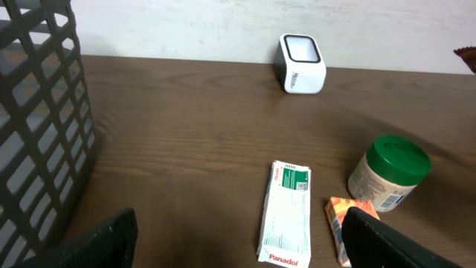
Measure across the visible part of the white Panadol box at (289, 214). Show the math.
True size ≈ 5.2 cm
Edge pixels: (263, 211), (308, 217)
Size in the image = √((308 − 263)² + (217 − 211)²) = 45 px
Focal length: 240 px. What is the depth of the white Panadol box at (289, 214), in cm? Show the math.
Depth = focal length × true size / size in the image = 240 × 5.2 / 45 = 27.7 cm
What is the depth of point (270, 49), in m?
0.605
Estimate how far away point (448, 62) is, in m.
0.691
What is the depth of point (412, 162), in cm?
27.5
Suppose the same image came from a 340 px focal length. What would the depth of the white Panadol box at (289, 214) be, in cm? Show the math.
Depth = focal length × true size / size in the image = 340 × 5.2 / 45 = 39.3 cm
